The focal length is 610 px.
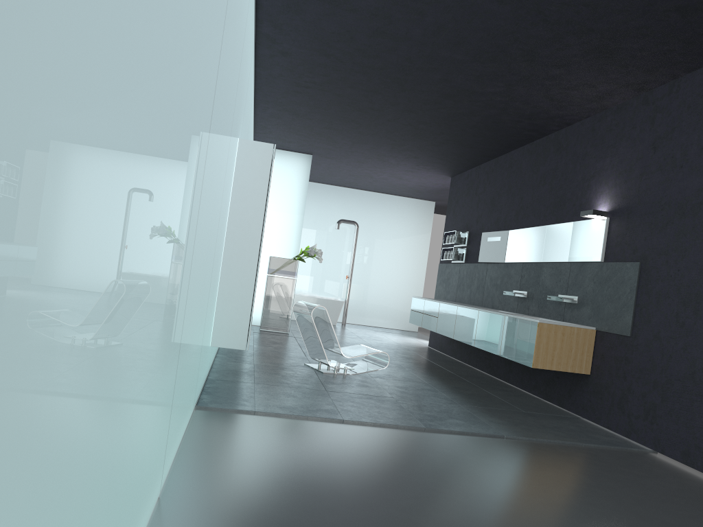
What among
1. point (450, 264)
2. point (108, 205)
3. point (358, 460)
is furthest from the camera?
point (450, 264)

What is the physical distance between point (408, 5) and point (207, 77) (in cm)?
331

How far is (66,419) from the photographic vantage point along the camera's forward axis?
1197 millimetres

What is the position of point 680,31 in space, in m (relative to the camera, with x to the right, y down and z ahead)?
(2.86, -2.14, 5.29)

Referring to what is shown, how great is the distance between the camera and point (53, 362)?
3.48ft

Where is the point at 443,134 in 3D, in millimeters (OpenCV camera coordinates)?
(1484, -2311, 9859)

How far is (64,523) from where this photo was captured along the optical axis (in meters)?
1.30

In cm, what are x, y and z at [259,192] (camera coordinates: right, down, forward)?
(-98, -89, 646)

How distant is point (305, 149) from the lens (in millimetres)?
12560

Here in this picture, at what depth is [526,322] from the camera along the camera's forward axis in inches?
288

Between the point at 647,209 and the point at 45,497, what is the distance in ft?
21.9

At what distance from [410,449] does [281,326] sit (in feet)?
24.8

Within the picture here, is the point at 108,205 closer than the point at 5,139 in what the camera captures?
No

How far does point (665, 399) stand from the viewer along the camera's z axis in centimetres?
586

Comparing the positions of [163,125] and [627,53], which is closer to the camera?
[163,125]

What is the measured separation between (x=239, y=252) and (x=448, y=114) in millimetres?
4018

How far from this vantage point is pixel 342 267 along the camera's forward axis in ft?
55.9

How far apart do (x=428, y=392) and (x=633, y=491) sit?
10.6 feet

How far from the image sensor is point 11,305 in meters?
0.84

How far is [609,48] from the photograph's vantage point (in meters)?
5.83

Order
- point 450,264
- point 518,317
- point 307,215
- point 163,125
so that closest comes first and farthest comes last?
1. point 163,125
2. point 518,317
3. point 450,264
4. point 307,215

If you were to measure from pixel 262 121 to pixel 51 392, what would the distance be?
10.1m

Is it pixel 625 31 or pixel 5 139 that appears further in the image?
pixel 625 31
